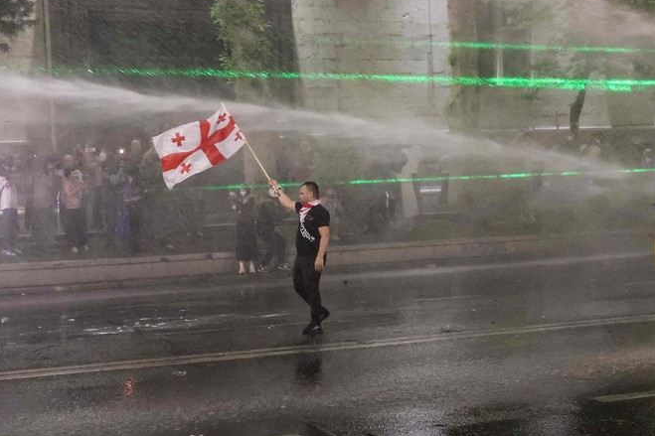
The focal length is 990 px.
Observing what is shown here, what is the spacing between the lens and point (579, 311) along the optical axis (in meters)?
11.2

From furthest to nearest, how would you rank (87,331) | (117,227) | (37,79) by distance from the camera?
(37,79), (117,227), (87,331)

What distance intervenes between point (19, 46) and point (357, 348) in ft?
50.5

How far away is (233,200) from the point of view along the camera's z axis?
1592cm

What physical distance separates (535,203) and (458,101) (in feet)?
11.1

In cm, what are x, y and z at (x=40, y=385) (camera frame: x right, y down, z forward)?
(-224, 131, 771)

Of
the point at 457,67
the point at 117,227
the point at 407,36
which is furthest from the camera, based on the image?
the point at 407,36

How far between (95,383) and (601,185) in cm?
1729

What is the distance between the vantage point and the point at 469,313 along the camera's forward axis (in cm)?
1117

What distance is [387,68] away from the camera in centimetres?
2691

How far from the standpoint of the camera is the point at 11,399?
7.28 metres

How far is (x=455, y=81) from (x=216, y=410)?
13.7 m

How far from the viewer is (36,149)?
71.3 ft

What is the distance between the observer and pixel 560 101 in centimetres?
2991

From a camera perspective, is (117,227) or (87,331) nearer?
(87,331)

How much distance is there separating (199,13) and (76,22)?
3036mm

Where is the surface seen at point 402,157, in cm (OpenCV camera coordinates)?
(147, -120, 1961)

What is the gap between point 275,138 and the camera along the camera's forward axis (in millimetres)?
20556

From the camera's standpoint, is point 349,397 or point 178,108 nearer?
point 349,397

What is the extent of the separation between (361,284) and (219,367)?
570cm

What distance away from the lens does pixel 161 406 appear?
23.2 ft

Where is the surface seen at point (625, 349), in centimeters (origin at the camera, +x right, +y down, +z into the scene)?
(269, 118, 909)

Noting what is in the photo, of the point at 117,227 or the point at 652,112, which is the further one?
the point at 652,112
